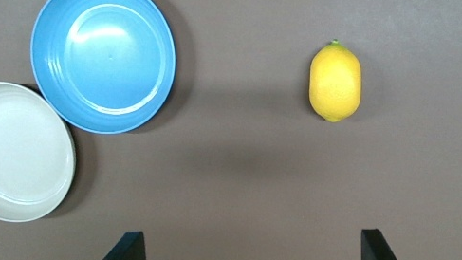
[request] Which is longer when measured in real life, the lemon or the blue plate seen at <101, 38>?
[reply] blue plate
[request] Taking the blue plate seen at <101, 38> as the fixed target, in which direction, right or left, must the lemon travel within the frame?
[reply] left
